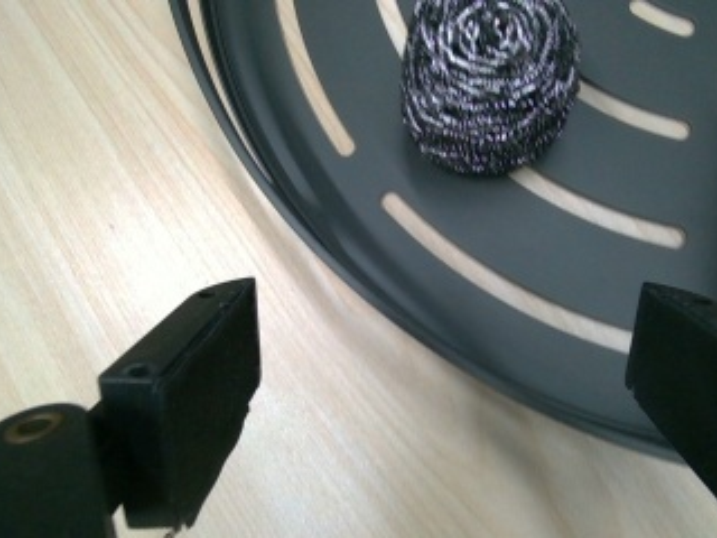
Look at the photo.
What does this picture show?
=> It shows a coiled metal scourer on a dark, slotted round tray, seen between black gripper fingers.
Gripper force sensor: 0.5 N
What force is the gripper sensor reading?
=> 0.5 N
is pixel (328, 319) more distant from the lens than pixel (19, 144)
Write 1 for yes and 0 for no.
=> 0
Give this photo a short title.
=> Metal scourer on a slotted tray
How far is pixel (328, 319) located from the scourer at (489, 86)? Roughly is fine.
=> Approximately 4 inches
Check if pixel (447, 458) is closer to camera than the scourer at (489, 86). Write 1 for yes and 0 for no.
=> 0
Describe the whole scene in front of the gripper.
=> A round dark grey tray with curved slots rests on a pale wooden surface, and a shiny metal scourer sits on it. Two black gripper fingers reach in from the left and right sides. Part of the tray is cut off by the edges of the photo.
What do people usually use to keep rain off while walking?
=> An umbrella
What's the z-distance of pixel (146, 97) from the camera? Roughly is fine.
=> Approximately 8 inches
